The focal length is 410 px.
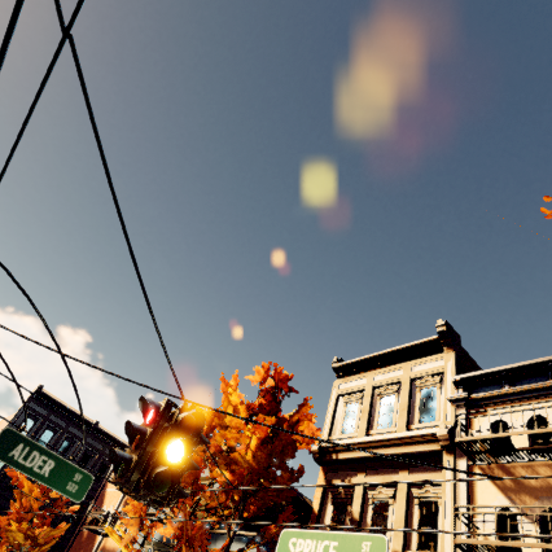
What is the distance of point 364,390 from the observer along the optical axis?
16.5m

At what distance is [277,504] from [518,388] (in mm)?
8046

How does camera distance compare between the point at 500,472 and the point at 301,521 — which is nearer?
the point at 500,472

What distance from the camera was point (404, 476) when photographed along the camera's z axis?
12862 millimetres

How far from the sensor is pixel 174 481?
3742 mm

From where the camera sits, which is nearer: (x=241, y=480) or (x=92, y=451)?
(x=241, y=480)

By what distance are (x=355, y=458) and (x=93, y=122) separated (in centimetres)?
1425

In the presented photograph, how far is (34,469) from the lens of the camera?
20.7 feet

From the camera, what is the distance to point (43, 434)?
28.7 meters

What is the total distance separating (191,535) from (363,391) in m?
8.72

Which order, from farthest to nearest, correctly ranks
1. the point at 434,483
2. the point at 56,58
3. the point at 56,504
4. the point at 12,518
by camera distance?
the point at 56,504 → the point at 12,518 → the point at 434,483 → the point at 56,58

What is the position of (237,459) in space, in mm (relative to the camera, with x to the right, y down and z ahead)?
(-1148, 5400, 11753)

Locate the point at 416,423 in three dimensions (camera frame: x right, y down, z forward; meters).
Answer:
(4.64, 4.96, 13.80)

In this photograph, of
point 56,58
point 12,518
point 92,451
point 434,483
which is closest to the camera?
point 56,58

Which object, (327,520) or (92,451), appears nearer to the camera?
(327,520)

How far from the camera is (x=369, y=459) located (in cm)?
1392

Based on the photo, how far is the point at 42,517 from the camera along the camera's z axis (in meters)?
19.0

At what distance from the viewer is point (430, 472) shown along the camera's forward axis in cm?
1246

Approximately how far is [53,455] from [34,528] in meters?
18.1

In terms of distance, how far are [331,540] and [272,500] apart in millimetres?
7351

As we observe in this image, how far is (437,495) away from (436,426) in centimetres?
207

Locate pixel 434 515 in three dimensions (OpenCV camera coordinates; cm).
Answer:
(447, 684, 1162)

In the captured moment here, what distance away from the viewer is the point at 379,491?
13179 millimetres
